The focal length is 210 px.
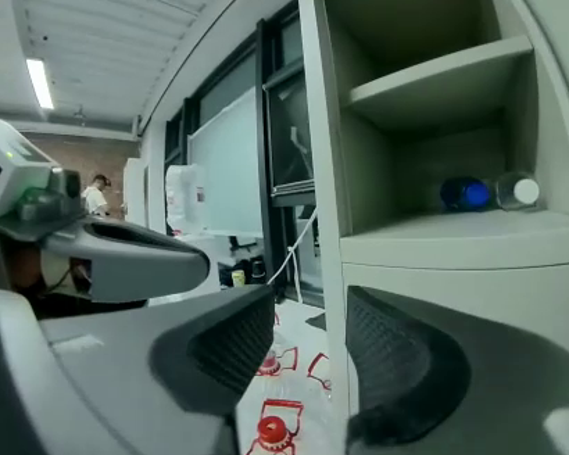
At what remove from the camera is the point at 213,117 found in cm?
216.4

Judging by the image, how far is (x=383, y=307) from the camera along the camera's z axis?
0.079 metres

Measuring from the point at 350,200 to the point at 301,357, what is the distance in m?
0.779

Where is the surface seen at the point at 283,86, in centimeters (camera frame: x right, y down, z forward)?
(-2.6, -95.2, 123.0)

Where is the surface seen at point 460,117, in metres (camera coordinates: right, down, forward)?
(0.361, -0.215, 0.303)

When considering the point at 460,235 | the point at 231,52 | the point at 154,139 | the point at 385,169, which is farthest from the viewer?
the point at 154,139

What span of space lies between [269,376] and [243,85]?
211.1 cm

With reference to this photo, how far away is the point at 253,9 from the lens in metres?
1.126

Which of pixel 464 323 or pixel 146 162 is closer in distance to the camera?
pixel 464 323

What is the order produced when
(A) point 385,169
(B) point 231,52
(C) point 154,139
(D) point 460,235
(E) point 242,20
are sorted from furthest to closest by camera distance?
(C) point 154,139
(B) point 231,52
(E) point 242,20
(A) point 385,169
(D) point 460,235

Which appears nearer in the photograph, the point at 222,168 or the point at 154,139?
the point at 222,168

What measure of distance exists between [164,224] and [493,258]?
143.99 inches

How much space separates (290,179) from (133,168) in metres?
2.997

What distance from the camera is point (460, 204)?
1.039 ft

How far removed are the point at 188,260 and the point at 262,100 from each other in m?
1.456

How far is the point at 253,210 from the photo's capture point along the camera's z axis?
1.640 metres

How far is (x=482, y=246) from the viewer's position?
5.34 inches

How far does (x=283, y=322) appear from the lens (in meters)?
1.119

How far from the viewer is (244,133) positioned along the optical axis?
5.338 ft

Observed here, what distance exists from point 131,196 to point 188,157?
4.354 ft

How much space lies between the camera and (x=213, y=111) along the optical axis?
215.6 centimetres

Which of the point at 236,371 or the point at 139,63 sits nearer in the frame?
the point at 236,371

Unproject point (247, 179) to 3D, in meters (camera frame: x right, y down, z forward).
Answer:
(-0.300, -0.376, 1.650)
